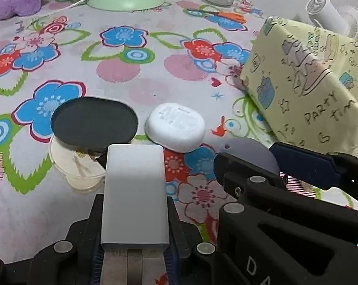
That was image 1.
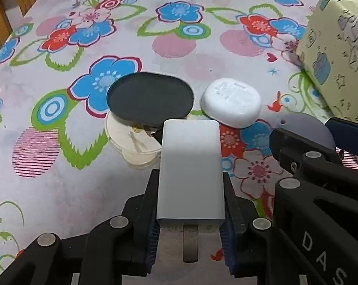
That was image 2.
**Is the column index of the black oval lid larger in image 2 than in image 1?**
yes

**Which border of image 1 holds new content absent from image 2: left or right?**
right

